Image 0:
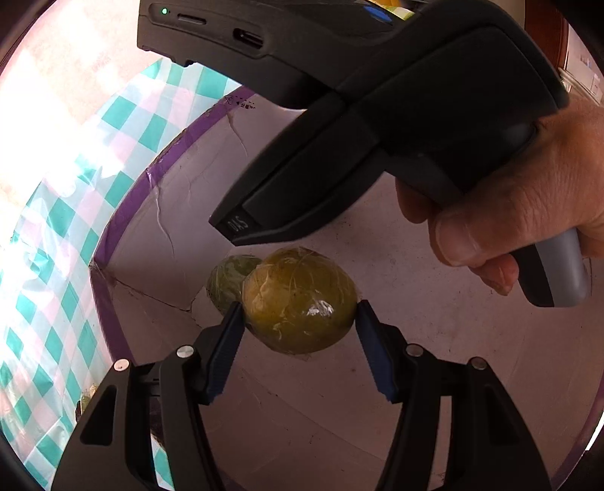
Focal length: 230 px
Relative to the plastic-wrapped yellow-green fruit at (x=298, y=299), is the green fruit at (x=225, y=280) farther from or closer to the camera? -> farther
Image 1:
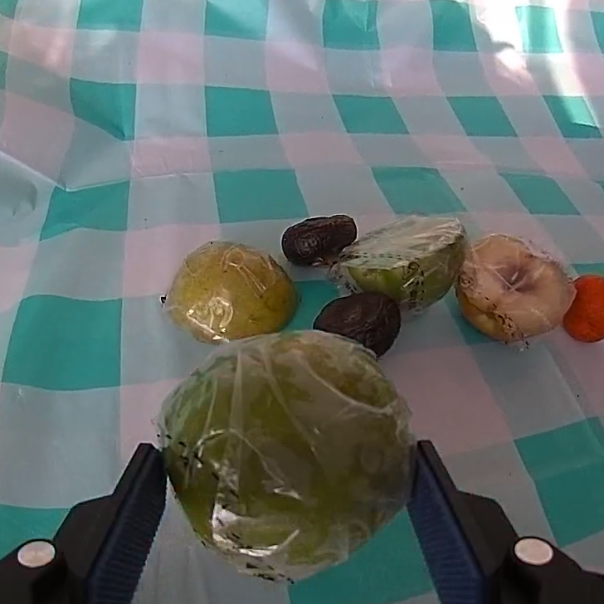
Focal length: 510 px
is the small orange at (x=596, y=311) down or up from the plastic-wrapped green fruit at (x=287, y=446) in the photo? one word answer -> up
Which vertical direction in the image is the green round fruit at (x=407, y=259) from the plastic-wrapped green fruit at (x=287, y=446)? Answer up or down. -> up
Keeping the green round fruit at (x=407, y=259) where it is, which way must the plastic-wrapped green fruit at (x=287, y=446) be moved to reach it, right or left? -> right
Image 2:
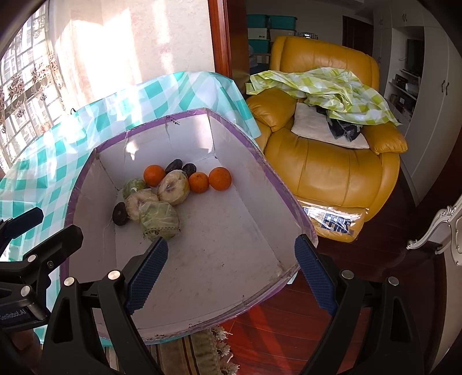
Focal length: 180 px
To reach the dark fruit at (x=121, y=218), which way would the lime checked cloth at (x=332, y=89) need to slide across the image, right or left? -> left
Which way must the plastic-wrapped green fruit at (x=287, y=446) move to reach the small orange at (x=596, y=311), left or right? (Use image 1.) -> right
